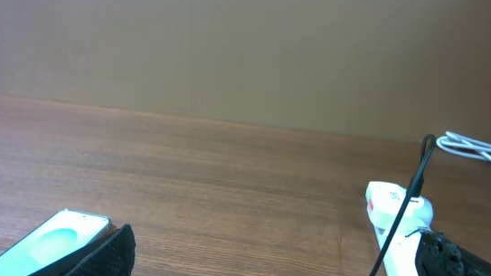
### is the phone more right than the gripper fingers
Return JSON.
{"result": false}

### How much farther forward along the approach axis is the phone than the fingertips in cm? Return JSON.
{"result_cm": 17.0}

